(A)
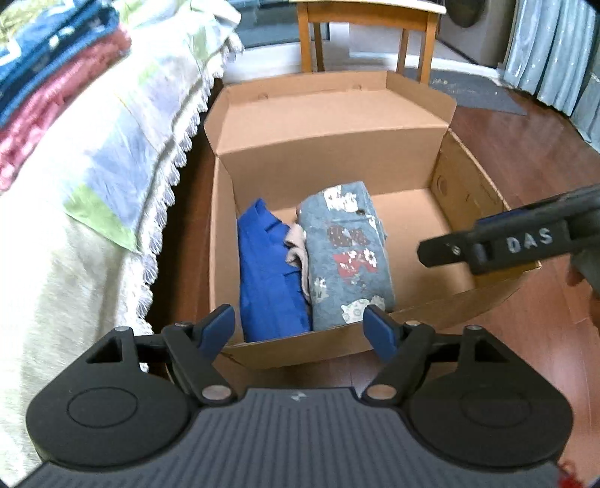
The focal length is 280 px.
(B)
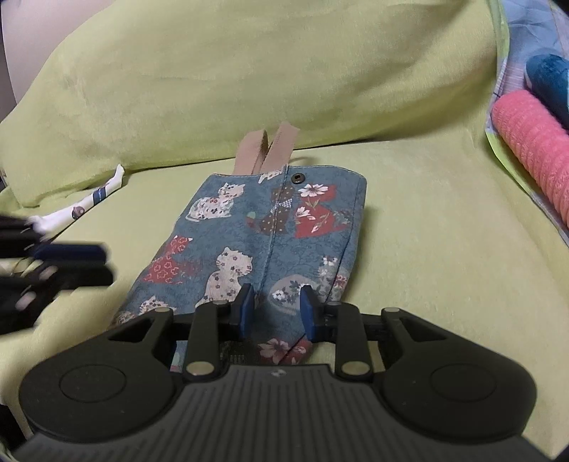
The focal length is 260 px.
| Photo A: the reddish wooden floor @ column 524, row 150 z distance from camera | 70.6 centimeters. |
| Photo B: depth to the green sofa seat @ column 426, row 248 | 21.3 centimeters. |
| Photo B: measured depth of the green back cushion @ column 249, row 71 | 32.8 centimeters. |
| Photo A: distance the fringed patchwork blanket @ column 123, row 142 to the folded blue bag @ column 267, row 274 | 27.2 centimeters. |
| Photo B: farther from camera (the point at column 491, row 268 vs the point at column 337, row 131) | The point at column 337, row 131. |
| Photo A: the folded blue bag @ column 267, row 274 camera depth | 29.2 centimeters. |
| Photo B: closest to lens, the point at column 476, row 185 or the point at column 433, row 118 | The point at column 476, row 185. |
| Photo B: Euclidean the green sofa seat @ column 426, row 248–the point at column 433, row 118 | 23.9 centimeters. |
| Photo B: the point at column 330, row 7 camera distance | 25.0 centimeters. |
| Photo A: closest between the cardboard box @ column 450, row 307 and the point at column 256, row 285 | The cardboard box @ column 450, row 307. |
